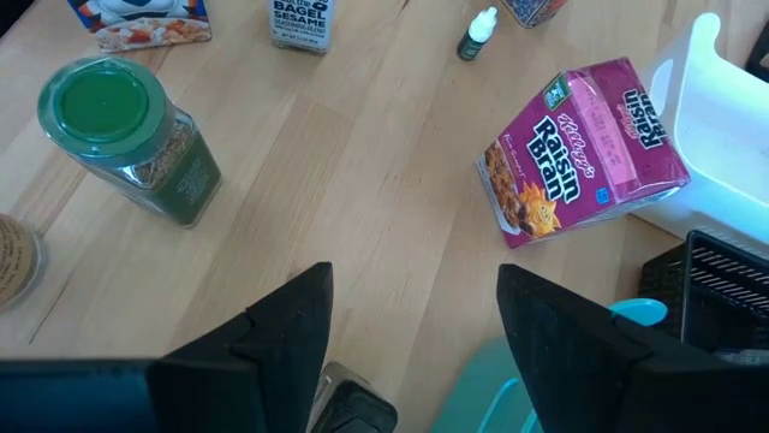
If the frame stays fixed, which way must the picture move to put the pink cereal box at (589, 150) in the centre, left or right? Left
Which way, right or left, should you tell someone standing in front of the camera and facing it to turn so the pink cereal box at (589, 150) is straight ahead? Left
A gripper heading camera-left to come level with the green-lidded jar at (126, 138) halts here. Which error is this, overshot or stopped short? Stopped short
